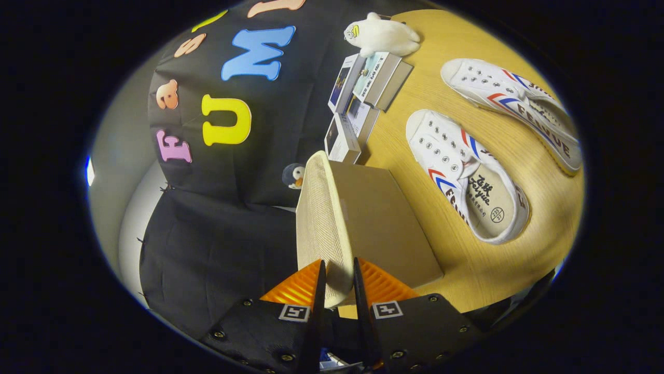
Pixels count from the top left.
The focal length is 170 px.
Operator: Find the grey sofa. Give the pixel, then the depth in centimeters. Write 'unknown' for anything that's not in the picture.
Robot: unknown
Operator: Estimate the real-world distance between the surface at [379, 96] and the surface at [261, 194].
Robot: 106.1 cm
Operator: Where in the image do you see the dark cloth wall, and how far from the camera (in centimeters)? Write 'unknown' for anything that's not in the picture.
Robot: [217, 244], 78.3 cm
